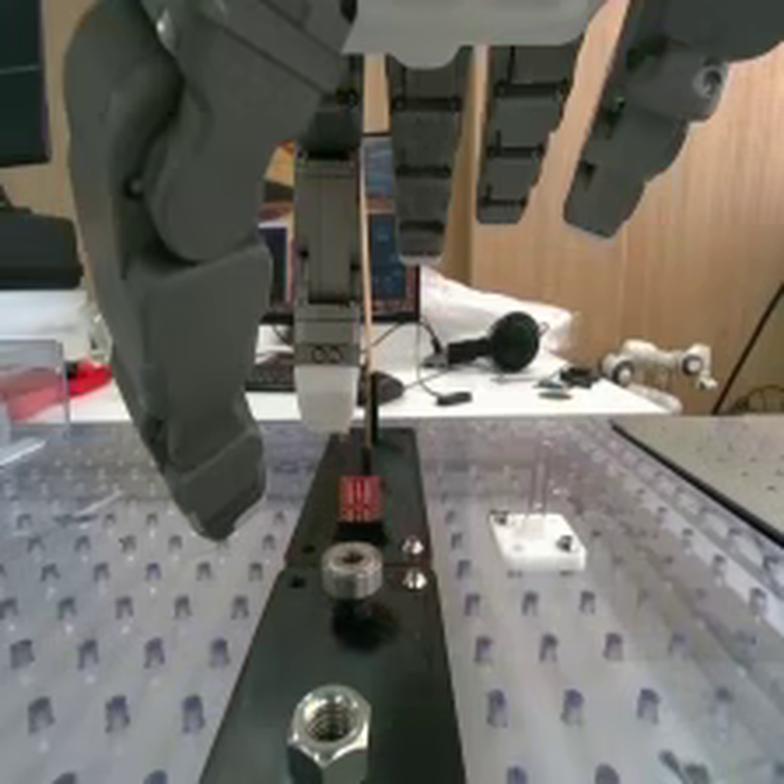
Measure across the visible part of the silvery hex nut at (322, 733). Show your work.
Actual size ≈ 1.9 cm
Edges: (288, 733), (369, 733)
Size in the image = 369 - 288 = 81 px
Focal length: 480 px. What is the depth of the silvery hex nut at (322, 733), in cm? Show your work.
Distance from the camera = focal length × actual size / size in the image = 480 × 1.9 / 81 = 11.3 cm
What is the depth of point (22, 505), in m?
0.291
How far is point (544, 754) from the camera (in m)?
0.139
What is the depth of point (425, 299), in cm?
112.0
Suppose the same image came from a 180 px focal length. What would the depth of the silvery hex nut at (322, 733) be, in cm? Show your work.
Distance from the camera = focal length × actual size / size in the image = 180 × 1.9 / 81 = 4.2 cm
